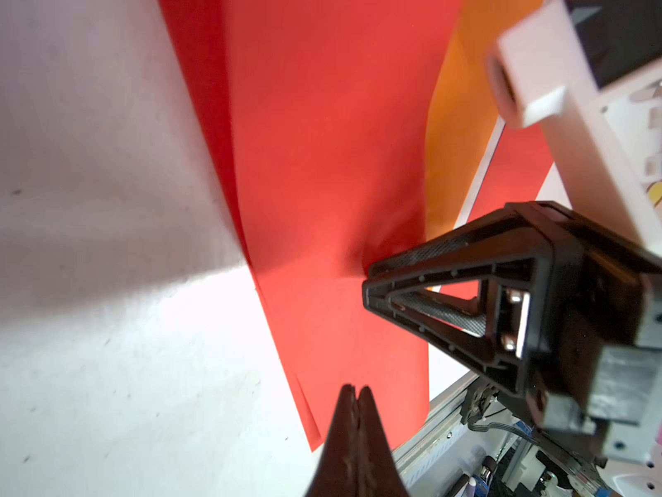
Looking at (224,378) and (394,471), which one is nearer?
(394,471)

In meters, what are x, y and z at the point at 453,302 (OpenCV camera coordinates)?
(0.069, 0.028, 0.149)

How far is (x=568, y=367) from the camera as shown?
0.314 feet

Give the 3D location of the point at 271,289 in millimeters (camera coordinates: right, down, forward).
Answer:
(-26, 18, 130)

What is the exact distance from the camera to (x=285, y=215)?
0.119m

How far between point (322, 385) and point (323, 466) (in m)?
0.120

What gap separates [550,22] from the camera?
0.270ft

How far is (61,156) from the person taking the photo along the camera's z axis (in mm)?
77

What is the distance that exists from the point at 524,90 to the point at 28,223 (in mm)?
151

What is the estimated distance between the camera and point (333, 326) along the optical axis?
16.3 centimetres

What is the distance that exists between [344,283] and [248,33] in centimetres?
11.0

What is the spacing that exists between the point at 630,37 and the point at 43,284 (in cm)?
18.7

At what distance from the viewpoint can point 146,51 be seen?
0.077 m

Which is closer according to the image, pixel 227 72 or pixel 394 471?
pixel 394 471

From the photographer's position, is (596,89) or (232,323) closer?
(596,89)

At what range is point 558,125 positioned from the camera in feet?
0.325

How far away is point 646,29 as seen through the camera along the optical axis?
7.5 centimetres

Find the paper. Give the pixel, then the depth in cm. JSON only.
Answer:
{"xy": [327, 171], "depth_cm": 12.0}
